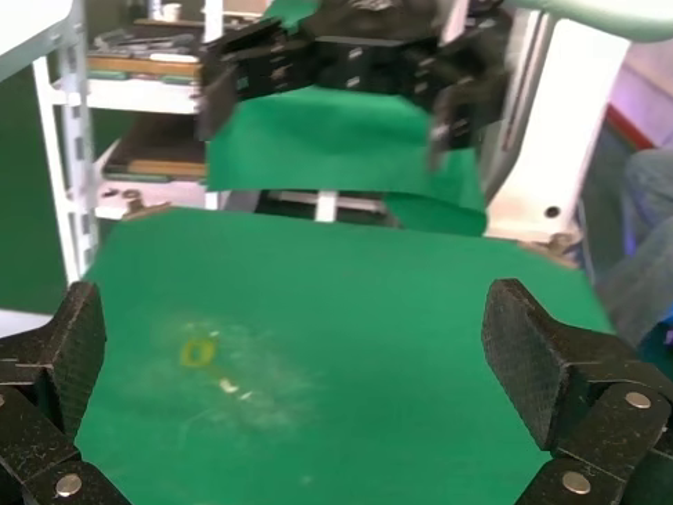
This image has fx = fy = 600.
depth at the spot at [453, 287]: 69.3 centimeters
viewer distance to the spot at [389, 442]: 49.2 centimeters
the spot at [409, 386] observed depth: 54.9 centimeters
